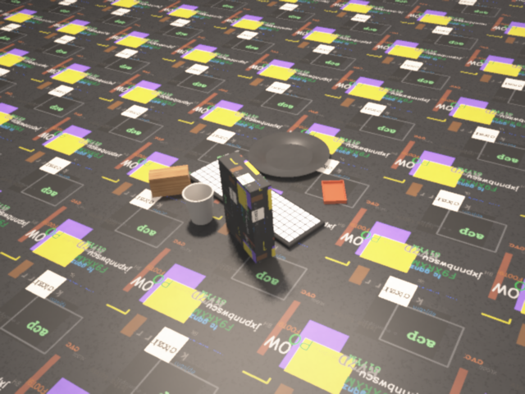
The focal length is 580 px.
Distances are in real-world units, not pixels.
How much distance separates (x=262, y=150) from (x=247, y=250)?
17.59 inches

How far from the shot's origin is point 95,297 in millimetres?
1347

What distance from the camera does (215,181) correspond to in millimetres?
1652

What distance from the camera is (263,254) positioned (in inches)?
55.07

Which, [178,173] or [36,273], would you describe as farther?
[178,173]

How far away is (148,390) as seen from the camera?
44.92 inches

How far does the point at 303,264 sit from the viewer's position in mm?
1392

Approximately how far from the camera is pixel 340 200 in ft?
5.124

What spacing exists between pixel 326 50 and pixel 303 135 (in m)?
0.680

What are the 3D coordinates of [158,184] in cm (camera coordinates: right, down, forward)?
(-28.9, -3.5, 161.3)

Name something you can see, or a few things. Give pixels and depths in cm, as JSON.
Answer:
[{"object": "cup", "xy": [201, 208], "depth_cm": 148.7}, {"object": "plate", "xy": [289, 153], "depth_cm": 176.7}]

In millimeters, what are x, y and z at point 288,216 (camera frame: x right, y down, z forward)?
(67, 50, 1512)

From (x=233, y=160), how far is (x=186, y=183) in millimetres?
294

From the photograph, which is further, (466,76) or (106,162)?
(466,76)

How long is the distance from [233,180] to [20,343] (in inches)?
22.99

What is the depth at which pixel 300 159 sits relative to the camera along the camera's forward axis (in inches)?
68.45

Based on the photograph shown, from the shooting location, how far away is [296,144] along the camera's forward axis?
5.930 feet

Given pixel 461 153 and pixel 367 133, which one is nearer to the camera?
pixel 461 153
